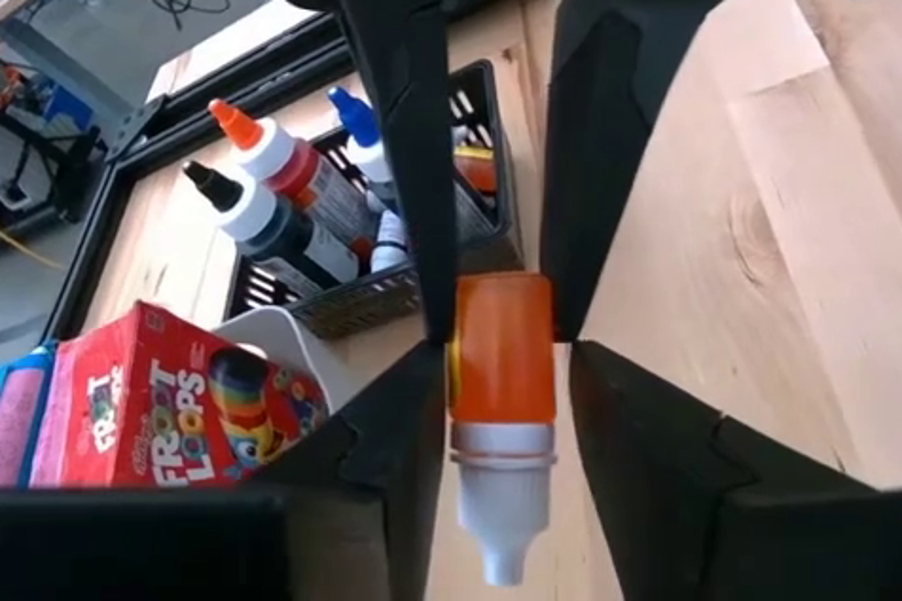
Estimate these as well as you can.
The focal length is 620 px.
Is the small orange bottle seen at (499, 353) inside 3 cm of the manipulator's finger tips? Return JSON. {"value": true}
